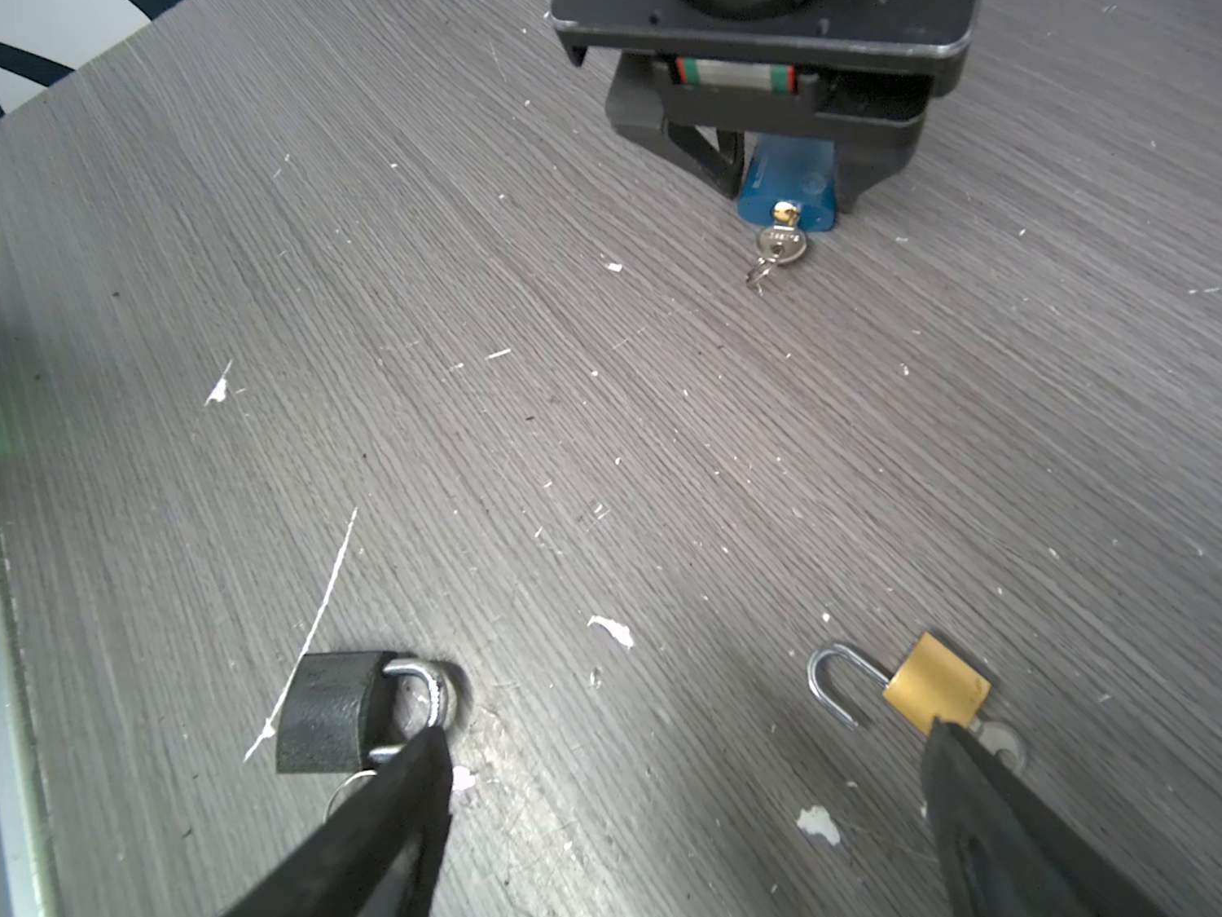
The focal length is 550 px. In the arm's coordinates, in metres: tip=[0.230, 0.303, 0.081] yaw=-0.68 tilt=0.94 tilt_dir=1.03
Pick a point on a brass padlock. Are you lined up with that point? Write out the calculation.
Brass padlock: at (935, 681)
Going straight down, the gripper lands at: (731, 741)
Gap right in the picture ≈ 0.055 m
Gap up in the picture ≈ 0.013 m
Picture right, in the arm's axes = (cos(yaw), sin(yaw)) = (cos(-0.68), sin(-0.68)) = (0.778, -0.629)
Picture up, in the arm's axes = (-sin(yaw), cos(yaw)) = (0.629, 0.778)
Move = gap right × picture right + gap up × picture up = 0.055 × (0.778, -0.629) + 0.013 × (0.629, 0.778) = (0.051, -0.024) m
Target = tip + move = (0.230, 0.303) + (0.051, -0.024) = (0.281, 0.279) m
Length of the move = √(0.051² + (-0.024)²) = 0.056 m
Lined up (within 0.02 m)? 0.056 ≥ 0.02, so no
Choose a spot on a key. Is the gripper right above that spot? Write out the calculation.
Key: at (780, 243)
Going straight down, the gripper lands at: (731, 741)
Gap right in the picture ≈ 0.027 m
Gap up in the picture ≈ 0.164 m
Picture right, in the arm's axes = (cos(yaw), sin(yaw)) = (cos(-0.68), sin(-0.68)) = (0.778, -0.629)
Picture up, in the arm's axes = (-sin(yaw), cos(yaw)) = (0.629, 0.778)
Move = gap right × picture right + gap up × picture up = 0.027 × (0.778, -0.629) + 0.164 × (0.629, 0.778) = (0.124, 0.111) m
Target = tip + move = (0.230, 0.303) + (0.124, 0.111) = (0.354, 0.414) m
Length of the move = √(0.124² + 0.111²) = 0.166 m
Lined up (within 0.02 m)? 0.166 ≥ 0.02, so no
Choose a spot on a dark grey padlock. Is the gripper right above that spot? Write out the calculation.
Dark grey padlock: at (326, 711)
Going straight down, the gripper lands at: (731, 741)
Gap right in the picture ≈ -0.120 m
Gap up in the picture ≈ 0.008 m
Picture right, in the arm's axes = (cos(yaw), sin(yaw)) = (cos(-0.68), sin(-0.68)) = (0.778, -0.629)
Picture up, in the arm's axes = (-sin(yaw), cos(yaw)) = (0.629, 0.778)
Move = gap right × picture right + gap up × picture up = -0.120 × (0.778, -0.629) + 0.008 × (0.629, 0.778) = (-0.088, 0.082) m
Target = tip + move = (0.230, 0.303) + (-0.088, 0.082) = (0.142, 0.385) m
Length of the move = √((-0.088)² + 0.082²) = 0.120 m
Lined up (within 0.02 m)? 0.120 ≥ 0.02, so no
